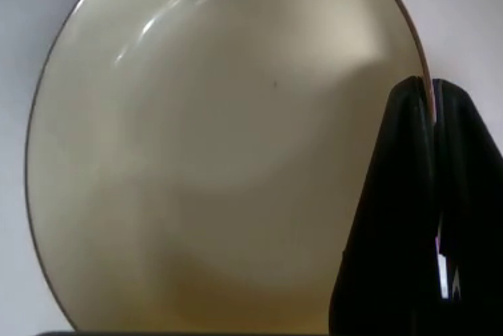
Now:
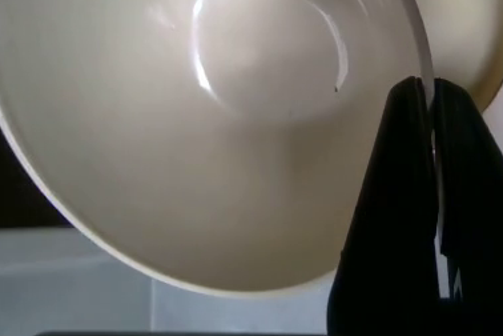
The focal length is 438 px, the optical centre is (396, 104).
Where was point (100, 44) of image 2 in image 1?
out of view
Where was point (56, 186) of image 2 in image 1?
out of view
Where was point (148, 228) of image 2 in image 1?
out of view
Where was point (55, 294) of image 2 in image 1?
out of view
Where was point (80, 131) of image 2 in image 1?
out of view
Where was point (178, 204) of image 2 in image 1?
out of view
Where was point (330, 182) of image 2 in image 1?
out of view
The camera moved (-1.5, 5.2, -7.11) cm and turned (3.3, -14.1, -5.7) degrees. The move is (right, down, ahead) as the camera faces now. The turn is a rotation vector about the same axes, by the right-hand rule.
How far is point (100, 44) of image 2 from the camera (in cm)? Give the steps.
Match in image 1: out of view, so can't triangulate
Depth by eye ≈ 17.9 cm
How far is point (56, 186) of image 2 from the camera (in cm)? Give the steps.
Match in image 1: out of view, so can't triangulate
Depth by eye ≈ 16.8 cm
